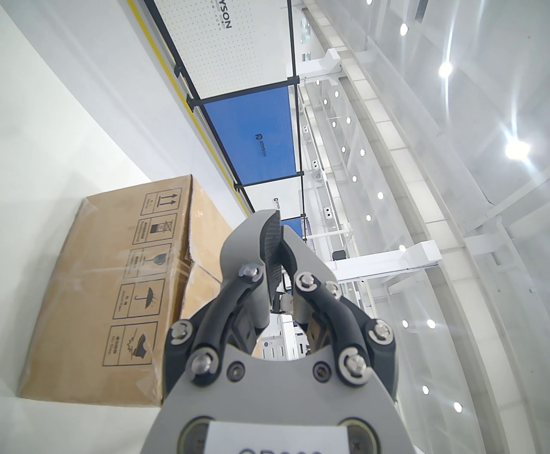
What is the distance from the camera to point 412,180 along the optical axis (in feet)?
17.87

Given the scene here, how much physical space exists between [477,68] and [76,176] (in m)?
5.60

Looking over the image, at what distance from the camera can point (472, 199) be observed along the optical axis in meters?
4.46

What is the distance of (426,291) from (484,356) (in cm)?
185.4

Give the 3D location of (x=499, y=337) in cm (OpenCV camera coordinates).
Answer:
(500.0, 253.6, 421.1)

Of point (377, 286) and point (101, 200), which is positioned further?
point (377, 286)

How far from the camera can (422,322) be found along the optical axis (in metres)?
5.41

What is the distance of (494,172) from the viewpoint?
12.480 ft

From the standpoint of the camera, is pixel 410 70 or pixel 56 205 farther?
pixel 410 70

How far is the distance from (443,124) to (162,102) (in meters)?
5.73

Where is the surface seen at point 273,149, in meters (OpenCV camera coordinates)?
(-0.105, -1.060, 2.812)

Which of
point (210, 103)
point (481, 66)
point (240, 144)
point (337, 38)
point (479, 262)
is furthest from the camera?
point (337, 38)

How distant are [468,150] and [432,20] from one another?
275.5cm

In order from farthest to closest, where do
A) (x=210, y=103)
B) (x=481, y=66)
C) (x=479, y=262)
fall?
(x=479, y=262), (x=481, y=66), (x=210, y=103)

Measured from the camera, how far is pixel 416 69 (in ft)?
15.11

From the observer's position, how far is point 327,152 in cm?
743.6

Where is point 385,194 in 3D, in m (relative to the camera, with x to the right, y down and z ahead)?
(3.160, -0.989, 6.163)

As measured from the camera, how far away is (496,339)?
13.806ft

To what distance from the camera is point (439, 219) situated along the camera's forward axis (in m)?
5.14

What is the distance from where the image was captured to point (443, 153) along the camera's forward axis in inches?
190.09

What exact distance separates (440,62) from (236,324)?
20.387ft

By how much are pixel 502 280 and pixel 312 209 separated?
5.01m

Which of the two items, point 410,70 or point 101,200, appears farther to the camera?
point 410,70
